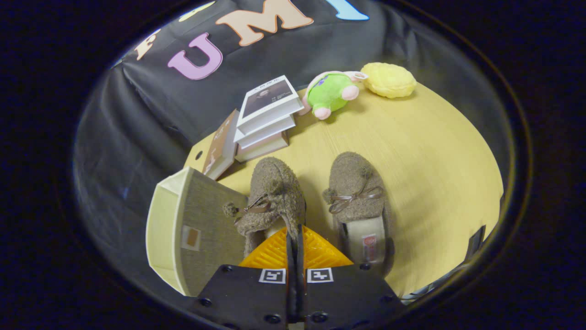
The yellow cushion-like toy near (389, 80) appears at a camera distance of 0.274 m.
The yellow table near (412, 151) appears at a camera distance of 0.240 m.
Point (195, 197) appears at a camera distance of 0.195 m.
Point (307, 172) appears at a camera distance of 0.319 m.
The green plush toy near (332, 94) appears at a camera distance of 0.307 m.
